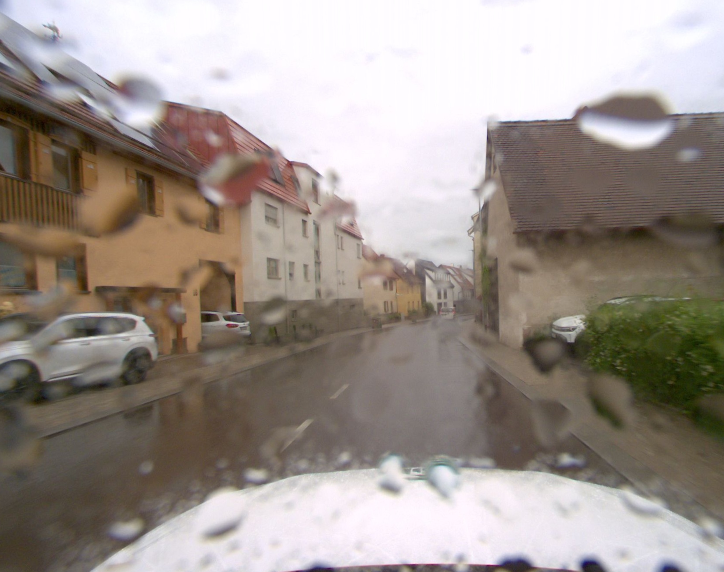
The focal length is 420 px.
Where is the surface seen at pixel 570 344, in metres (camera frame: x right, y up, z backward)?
(6.12, -1.67, -11.54)

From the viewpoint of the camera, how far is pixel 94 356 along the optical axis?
9.45 metres

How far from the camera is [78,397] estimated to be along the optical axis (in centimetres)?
896

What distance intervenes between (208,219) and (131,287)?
253 inches

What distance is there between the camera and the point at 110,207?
14.2 m

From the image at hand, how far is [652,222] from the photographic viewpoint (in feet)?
42.2

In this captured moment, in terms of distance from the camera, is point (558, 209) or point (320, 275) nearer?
point (558, 209)

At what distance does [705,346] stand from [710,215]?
11.6 metres

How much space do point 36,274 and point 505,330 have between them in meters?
15.1

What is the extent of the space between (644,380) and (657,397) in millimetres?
271

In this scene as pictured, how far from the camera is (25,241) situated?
38.4ft

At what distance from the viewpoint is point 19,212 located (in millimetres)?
11521

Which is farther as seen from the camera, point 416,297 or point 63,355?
point 416,297

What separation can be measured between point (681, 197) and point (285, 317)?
1966 centimetres

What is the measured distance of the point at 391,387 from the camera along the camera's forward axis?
854 cm

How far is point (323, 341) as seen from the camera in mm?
23623

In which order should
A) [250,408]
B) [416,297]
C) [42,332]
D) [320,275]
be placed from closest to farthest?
[42,332] < [250,408] < [320,275] < [416,297]

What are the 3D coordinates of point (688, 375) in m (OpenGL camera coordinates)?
(4.05, -1.08, -4.69)

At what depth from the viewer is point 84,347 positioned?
9247 mm

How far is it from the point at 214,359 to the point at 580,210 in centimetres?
1388

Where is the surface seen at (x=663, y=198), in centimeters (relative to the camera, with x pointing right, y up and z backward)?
(1050, 302, -1357)

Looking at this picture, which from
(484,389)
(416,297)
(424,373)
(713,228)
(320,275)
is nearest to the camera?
(484,389)

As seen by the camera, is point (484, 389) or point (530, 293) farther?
point (530, 293)
